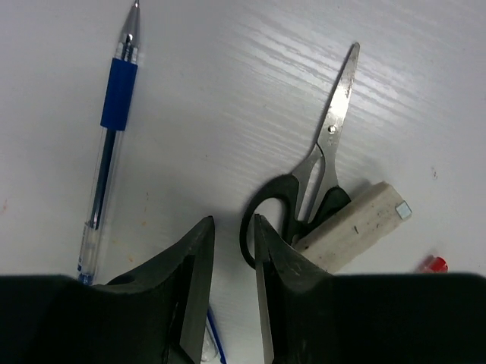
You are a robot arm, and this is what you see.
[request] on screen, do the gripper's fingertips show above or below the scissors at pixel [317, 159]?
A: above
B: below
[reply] B: below
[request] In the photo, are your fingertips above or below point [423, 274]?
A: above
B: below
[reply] A: above
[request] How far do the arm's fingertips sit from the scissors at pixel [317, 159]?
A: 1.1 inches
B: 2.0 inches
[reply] B: 2.0 inches
